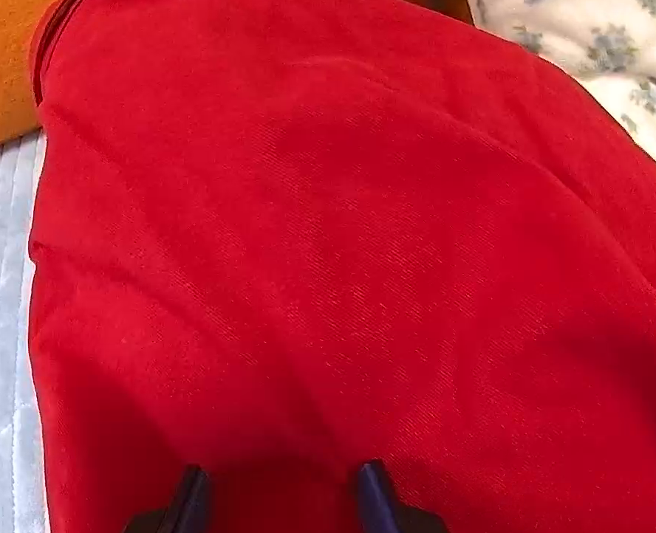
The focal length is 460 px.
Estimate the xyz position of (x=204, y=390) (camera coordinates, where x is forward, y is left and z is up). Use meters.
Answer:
(0.112, 0.032, -0.032)

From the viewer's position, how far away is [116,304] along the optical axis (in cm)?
12.6

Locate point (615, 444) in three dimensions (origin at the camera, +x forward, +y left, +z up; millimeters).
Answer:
(107, -87, -46)

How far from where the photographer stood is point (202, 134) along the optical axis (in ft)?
0.47

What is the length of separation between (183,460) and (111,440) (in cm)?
2.1

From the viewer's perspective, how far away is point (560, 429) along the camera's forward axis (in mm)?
109

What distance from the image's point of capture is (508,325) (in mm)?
120

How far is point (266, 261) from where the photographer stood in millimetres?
127

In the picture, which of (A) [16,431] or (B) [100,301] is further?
(A) [16,431]

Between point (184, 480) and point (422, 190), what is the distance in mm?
106

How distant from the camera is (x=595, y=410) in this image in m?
0.11

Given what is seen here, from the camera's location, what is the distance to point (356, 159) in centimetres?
14.0

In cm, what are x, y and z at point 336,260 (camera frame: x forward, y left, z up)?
(12.8, -0.2, 0.2)

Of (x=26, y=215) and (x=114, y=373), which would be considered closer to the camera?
(x=114, y=373)

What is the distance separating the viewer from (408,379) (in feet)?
0.38

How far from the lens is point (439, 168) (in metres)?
0.14

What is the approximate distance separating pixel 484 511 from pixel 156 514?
0.08 meters

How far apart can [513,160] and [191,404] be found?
12.4cm

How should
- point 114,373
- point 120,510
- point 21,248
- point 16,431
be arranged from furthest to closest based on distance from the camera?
point 21,248, point 16,431, point 114,373, point 120,510

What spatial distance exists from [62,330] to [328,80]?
12.2cm

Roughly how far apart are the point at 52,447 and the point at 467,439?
11.5 centimetres

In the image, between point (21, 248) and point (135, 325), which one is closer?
point (135, 325)

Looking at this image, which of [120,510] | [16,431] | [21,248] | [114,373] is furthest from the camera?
[21,248]
